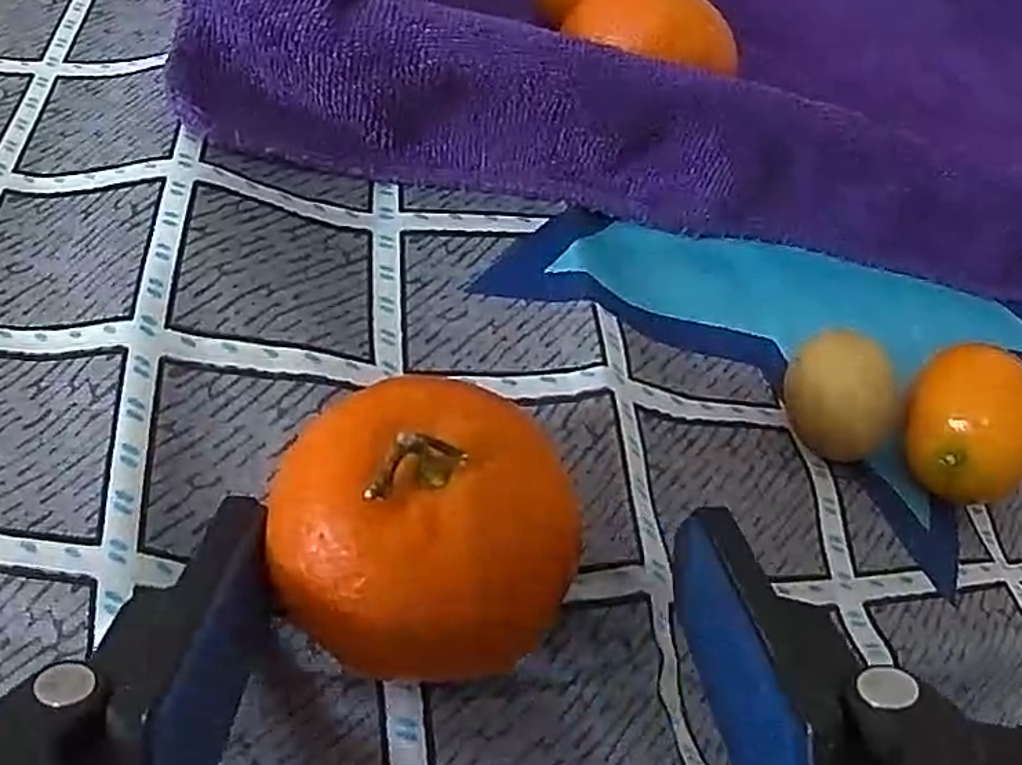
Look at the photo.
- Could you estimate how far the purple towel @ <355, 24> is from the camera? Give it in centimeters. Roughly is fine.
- Around 15 cm.
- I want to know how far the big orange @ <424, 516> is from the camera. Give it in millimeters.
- 99 mm, roughly.
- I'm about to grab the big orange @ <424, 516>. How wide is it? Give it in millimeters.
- Around 40 mm, I'd say.
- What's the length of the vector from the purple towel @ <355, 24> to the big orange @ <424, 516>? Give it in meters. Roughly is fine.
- About 0.09 m.
